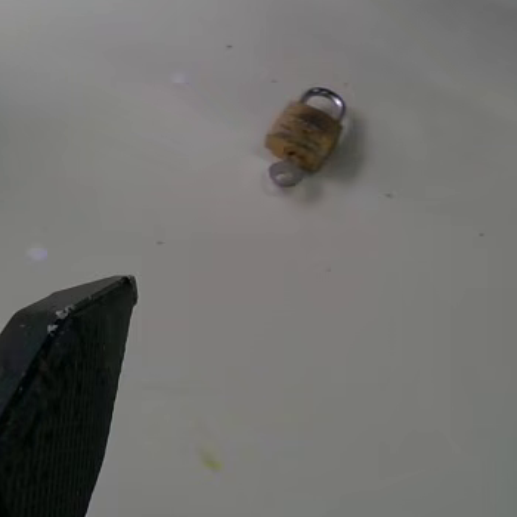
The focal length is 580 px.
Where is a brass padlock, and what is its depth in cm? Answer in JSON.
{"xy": [305, 136], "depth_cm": 22.1}
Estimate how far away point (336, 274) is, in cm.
20.0
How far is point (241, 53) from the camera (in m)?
0.251
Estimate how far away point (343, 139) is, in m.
0.236
